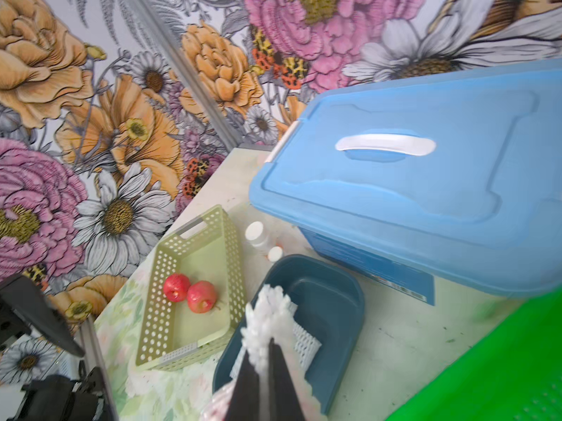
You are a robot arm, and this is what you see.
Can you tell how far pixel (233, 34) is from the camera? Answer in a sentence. The estimated depth of pixel (233, 34) from the camera is 55.2 cm.
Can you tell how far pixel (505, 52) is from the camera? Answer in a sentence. The estimated depth of pixel (505, 52) from the camera is 33.1 cm.
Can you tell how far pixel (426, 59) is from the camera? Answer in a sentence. The estimated depth of pixel (426, 59) from the camera is 38.6 cm.
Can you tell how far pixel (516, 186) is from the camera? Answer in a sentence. The estimated depth of pixel (516, 186) from the camera is 20.8 cm.
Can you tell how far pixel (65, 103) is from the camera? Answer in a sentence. The estimated depth of pixel (65, 103) from the camera is 55.7 cm.
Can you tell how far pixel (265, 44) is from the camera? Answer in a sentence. The estimated depth of pixel (265, 44) from the camera is 52.4 cm.
